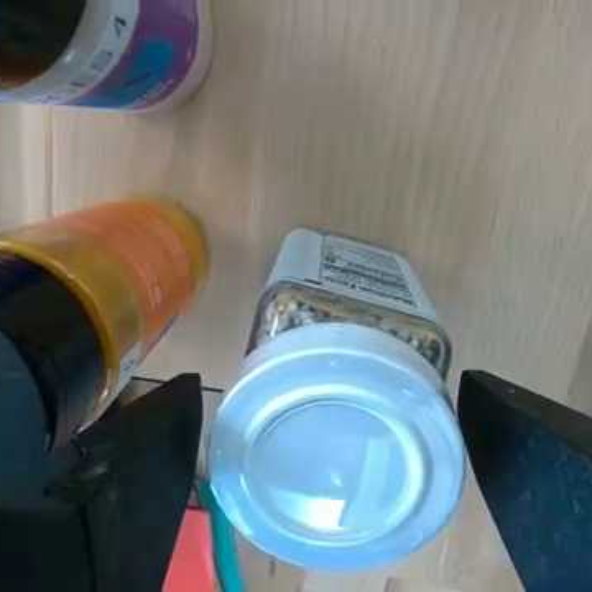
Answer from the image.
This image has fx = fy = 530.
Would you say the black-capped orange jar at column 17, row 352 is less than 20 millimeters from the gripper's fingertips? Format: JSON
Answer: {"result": false}
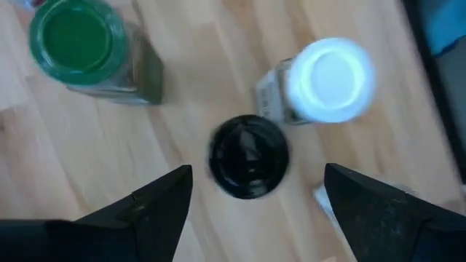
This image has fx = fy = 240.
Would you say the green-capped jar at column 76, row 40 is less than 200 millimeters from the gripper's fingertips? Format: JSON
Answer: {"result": true}
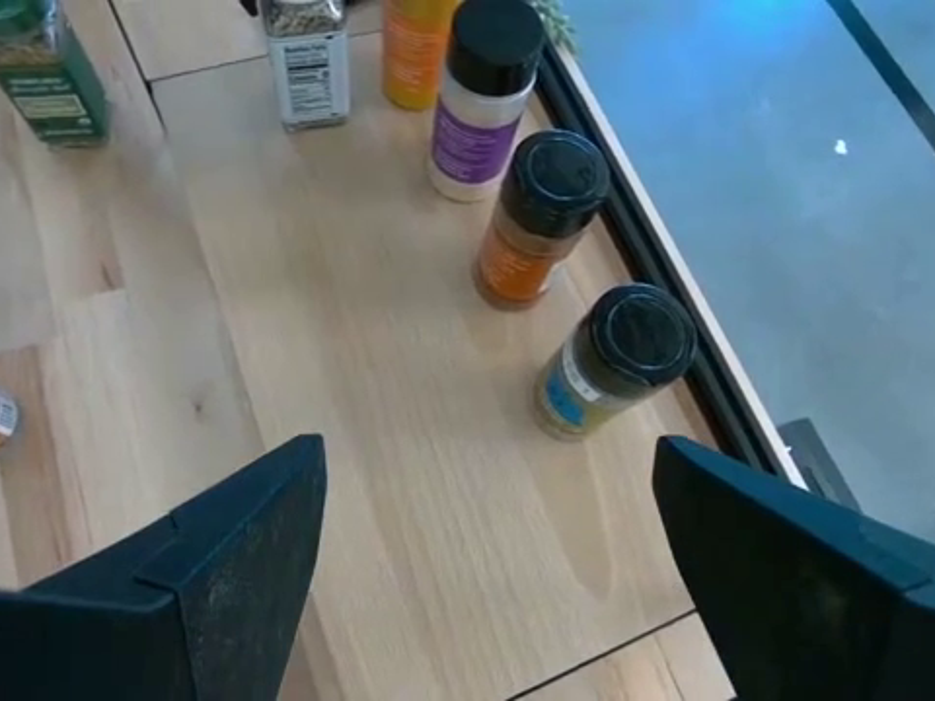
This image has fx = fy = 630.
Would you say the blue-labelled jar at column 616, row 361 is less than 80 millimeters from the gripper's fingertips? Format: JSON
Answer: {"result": false}
